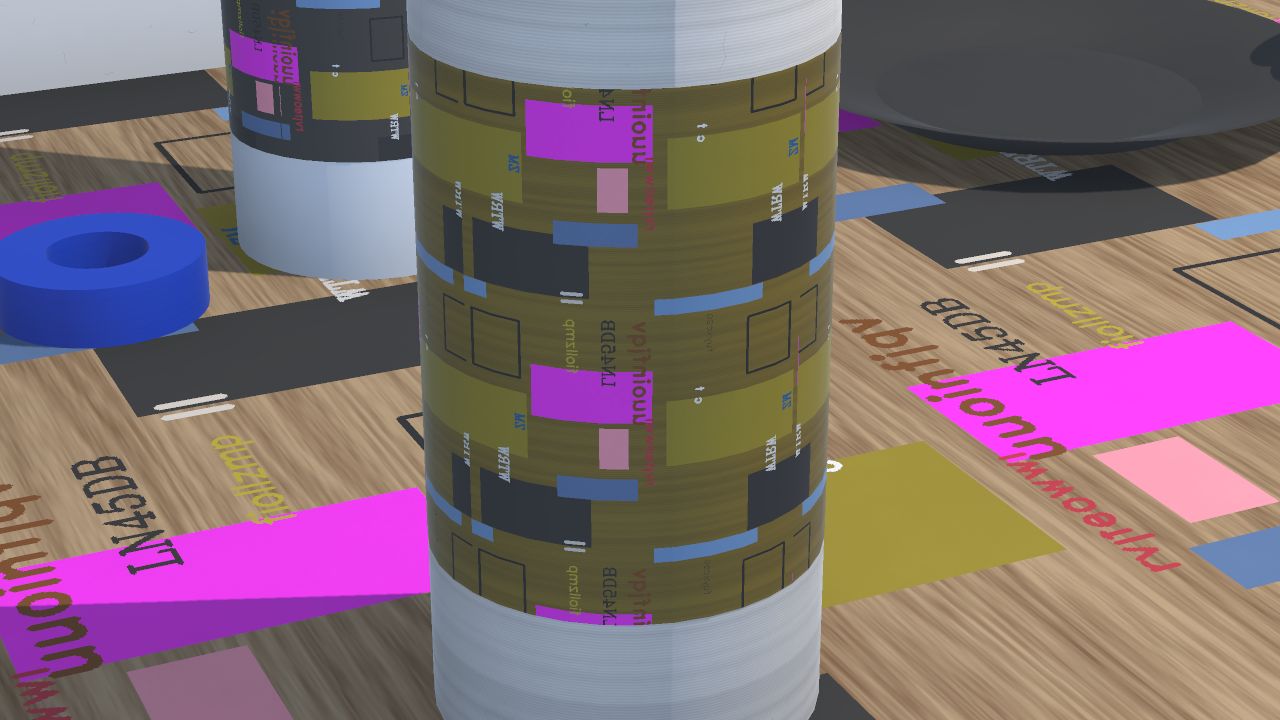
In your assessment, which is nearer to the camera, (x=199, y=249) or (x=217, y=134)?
(x=199, y=249)

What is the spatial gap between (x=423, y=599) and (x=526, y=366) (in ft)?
0.418

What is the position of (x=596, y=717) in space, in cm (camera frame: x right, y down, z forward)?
(-0.9, 7.5, 50.7)

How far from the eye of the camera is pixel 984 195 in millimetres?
853

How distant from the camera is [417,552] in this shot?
2.005 ft

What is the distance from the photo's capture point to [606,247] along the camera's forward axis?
1.524 ft

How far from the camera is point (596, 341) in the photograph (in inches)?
18.60

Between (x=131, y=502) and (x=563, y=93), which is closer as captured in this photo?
(x=563, y=93)

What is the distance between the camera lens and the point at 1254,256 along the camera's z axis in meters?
0.798

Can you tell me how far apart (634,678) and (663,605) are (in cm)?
1.8

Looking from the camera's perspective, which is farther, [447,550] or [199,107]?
[199,107]

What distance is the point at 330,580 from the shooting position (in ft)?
1.961

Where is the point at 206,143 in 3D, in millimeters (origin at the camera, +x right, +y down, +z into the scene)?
(-162, -81, 906)

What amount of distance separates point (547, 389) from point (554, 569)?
0.133ft

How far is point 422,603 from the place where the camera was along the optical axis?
587mm

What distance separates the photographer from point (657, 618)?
0.498 metres

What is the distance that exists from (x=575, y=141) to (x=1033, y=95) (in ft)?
1.707

